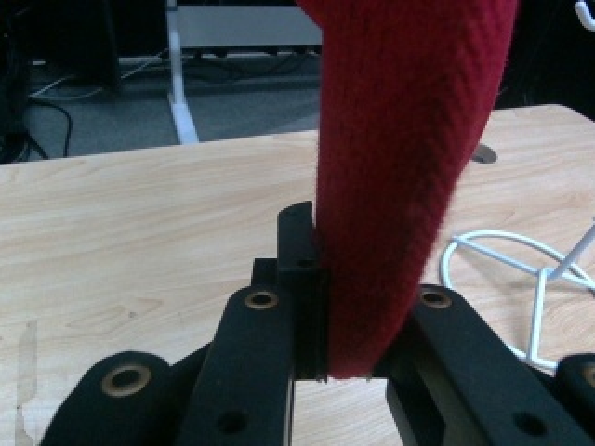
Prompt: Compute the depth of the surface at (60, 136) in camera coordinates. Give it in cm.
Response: Depth: 142.8cm.

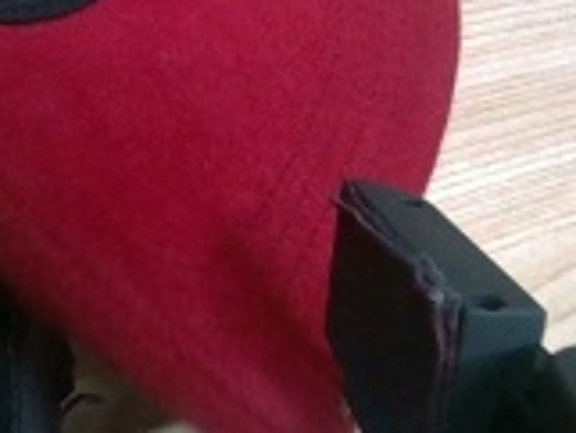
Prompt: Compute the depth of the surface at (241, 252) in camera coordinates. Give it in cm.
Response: Depth: 13.2cm.

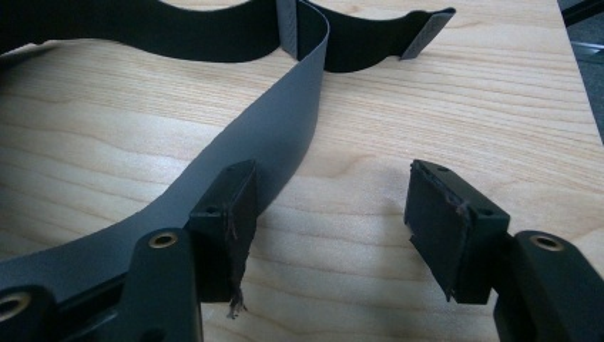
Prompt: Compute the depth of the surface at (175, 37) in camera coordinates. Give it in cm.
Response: Depth: 14.5cm.

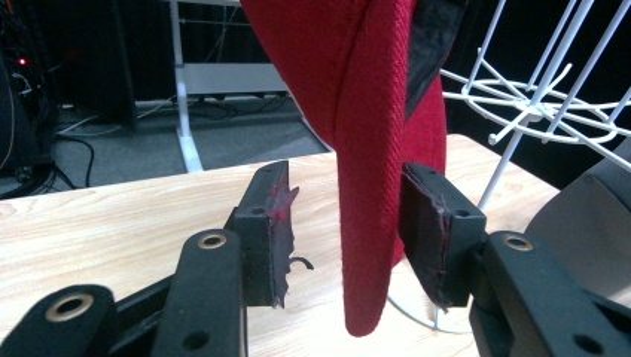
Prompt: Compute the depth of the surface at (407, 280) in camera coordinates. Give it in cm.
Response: Depth: 34.6cm.

